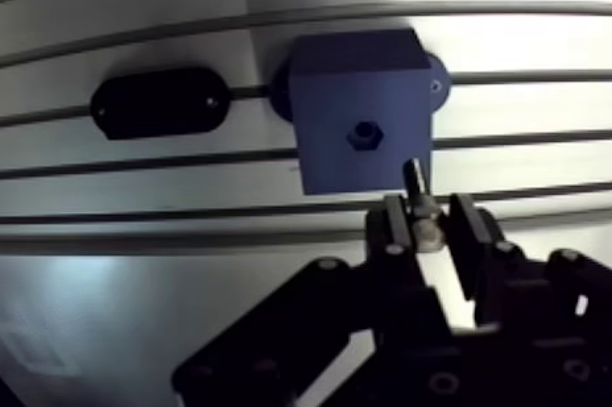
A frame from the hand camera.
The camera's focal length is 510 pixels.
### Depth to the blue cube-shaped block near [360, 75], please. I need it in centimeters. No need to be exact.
roughly 26 cm

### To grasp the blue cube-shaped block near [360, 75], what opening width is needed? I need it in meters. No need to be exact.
roughly 0.07 m

